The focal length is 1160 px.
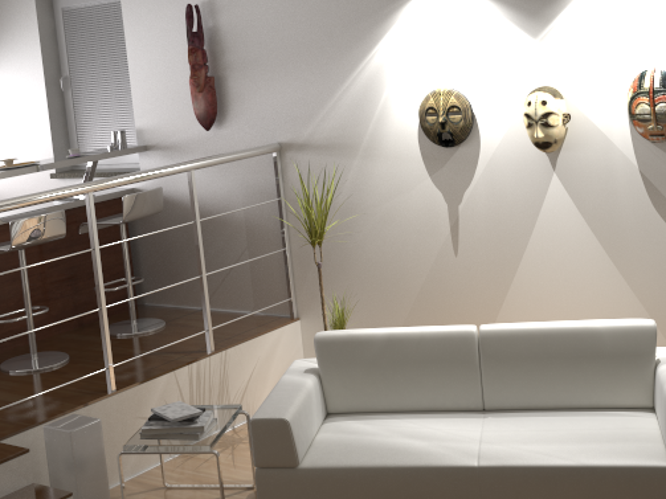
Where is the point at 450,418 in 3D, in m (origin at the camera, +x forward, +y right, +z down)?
(5.13, 0.49, 0.71)

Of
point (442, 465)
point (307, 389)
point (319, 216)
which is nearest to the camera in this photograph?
point (442, 465)

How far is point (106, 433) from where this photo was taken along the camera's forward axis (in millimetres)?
5722

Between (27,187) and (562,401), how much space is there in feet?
14.8

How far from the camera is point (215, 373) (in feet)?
20.9

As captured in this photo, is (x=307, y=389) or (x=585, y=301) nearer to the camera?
(x=307, y=389)

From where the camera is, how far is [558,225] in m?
5.92

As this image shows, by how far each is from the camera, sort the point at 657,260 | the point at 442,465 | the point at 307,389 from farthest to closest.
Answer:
1. the point at 657,260
2. the point at 307,389
3. the point at 442,465

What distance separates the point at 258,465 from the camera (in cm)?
480

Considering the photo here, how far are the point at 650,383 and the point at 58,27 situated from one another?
476 centimetres

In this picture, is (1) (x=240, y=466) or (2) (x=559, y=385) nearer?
(2) (x=559, y=385)

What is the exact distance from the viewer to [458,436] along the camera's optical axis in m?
4.91

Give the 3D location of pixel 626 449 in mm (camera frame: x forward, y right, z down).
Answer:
(4655, 1097, 742)

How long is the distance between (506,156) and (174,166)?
1710 mm

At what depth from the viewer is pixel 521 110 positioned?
589 centimetres

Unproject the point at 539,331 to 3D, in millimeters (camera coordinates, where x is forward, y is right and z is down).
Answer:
(5188, 876, 342)

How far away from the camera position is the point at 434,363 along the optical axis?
524 centimetres

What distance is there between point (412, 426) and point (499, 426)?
0.36m

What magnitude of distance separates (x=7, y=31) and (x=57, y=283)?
2097 mm

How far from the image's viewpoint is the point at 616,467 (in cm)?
455

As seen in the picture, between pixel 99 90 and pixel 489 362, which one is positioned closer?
pixel 489 362

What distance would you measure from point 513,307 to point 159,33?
9.14 feet

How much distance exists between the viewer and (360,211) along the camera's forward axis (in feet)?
21.6
